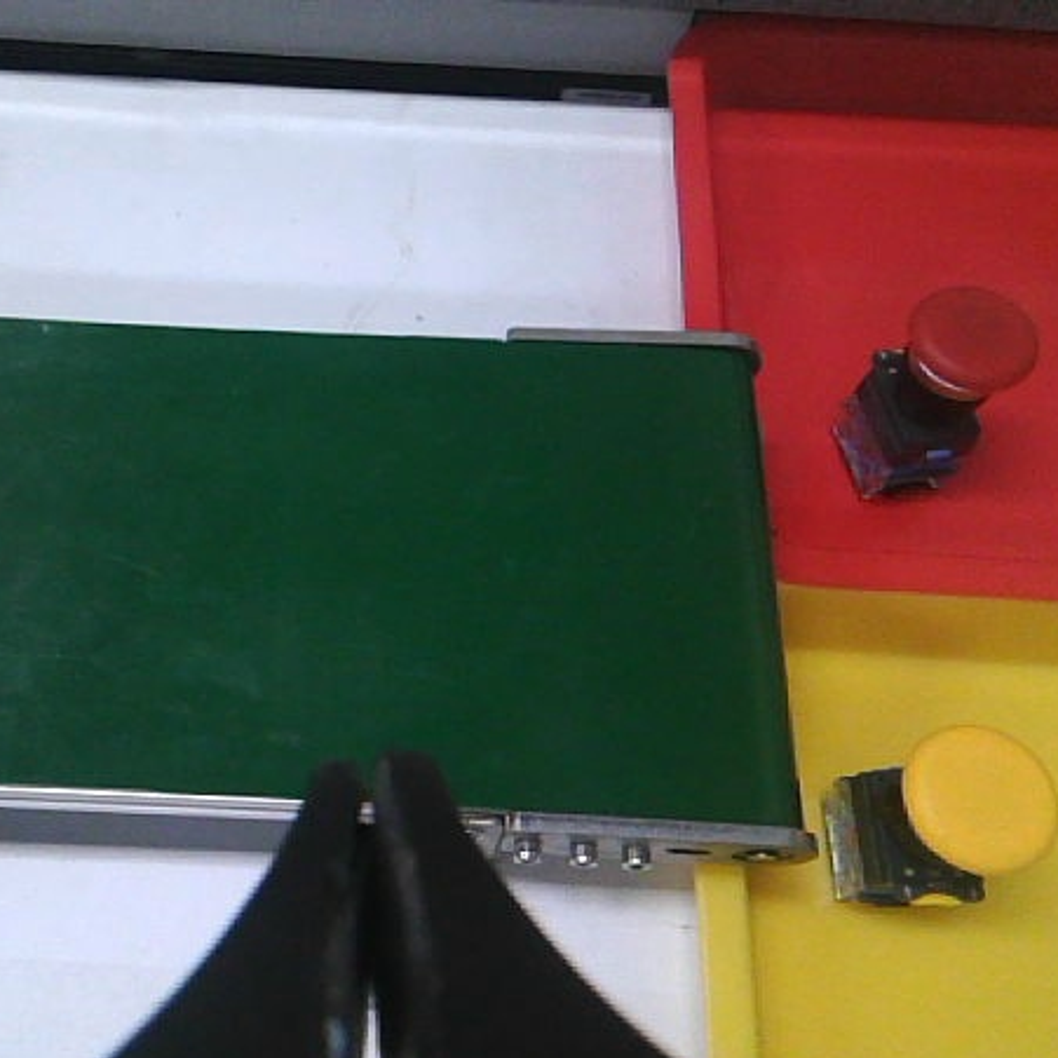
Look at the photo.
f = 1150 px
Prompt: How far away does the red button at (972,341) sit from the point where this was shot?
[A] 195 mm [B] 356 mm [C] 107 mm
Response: B

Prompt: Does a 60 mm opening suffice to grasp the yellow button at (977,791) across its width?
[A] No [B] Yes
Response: B

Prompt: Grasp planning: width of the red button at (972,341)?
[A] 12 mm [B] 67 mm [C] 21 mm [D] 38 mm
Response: D

